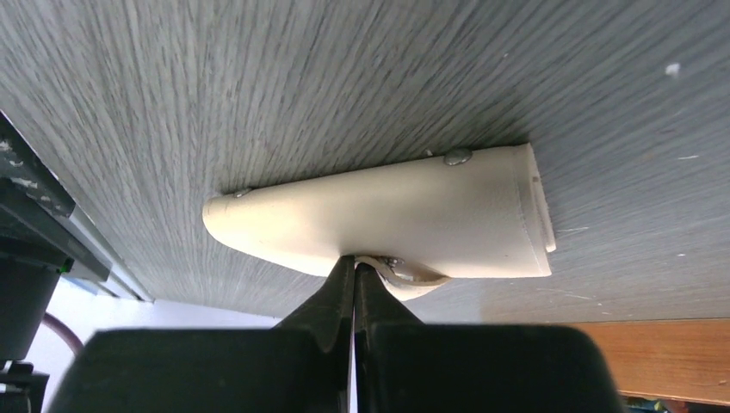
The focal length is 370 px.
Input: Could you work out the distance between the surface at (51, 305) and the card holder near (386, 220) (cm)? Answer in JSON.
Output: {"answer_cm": 53.4}
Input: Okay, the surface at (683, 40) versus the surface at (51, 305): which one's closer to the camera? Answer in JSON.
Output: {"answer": "surface at (683, 40)"}
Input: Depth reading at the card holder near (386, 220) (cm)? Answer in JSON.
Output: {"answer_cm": 10.7}
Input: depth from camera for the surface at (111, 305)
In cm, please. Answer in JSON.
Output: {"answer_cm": 48.1}
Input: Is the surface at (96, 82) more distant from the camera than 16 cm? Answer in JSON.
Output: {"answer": false}
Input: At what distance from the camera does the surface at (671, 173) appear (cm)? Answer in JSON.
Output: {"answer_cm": 9.2}
